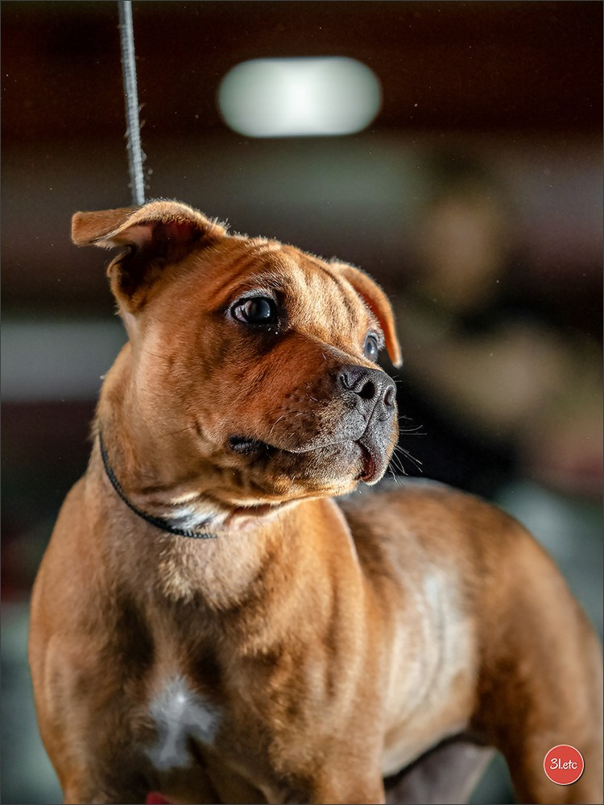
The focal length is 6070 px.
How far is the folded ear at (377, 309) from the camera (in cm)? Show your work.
Edges: (333, 260), (400, 366)
Physical span ≈ 7.6 cm
Apparent span = √((400 − 333)² + (366 − 260)²) = 125 px
Depth = focal length × physical span / apparent span = 6070 × 7.6 / 125 = 369.1 cm
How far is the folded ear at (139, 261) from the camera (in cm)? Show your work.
Edges: (117, 302), (222, 224)
Physical span ≈ 7.8 cm
Apparent span = √((222 − 117)² + (302 − 224)²) = 131 px
Depth = focal length × physical span / apparent span = 6070 × 7.8 / 131 = 361.4 cm
